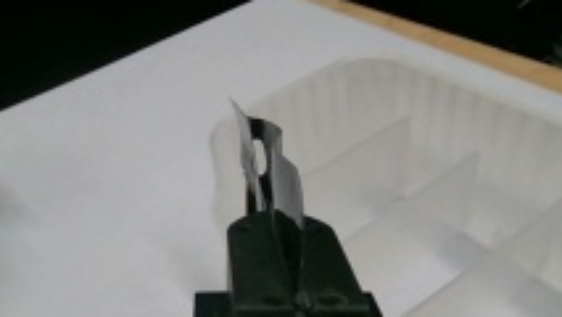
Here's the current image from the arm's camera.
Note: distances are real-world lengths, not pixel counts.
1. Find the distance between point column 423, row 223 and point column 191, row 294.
~14.3 cm
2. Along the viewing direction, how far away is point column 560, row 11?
~178.7 cm
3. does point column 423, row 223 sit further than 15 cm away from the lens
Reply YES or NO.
YES
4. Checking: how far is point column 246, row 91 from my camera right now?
~52.6 cm
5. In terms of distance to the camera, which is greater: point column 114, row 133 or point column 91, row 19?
point column 91, row 19
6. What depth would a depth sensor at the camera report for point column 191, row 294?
~34.2 cm
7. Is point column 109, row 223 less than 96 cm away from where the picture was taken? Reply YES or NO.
YES
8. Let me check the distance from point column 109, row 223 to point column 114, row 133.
~11.6 cm
